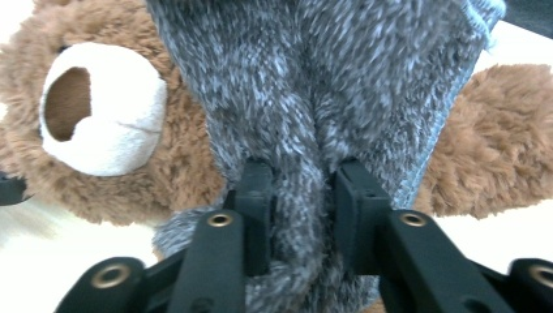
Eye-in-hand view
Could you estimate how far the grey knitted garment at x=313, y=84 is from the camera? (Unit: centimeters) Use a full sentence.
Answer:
The grey knitted garment at x=313, y=84 is at a depth of 9.1 cm.
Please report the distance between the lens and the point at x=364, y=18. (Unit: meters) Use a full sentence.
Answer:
From the viewpoint of this photo, the point at x=364, y=18 is 0.083 m away.
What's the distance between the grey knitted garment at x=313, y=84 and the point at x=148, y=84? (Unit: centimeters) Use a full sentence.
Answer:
The distance from the grey knitted garment at x=313, y=84 to the point at x=148, y=84 is 8.5 cm.
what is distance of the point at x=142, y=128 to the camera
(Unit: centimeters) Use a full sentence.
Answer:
The camera sees the point at x=142, y=128 at a depth of 13.6 cm.
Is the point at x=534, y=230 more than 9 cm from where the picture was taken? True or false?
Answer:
true
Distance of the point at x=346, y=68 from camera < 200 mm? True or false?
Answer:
true
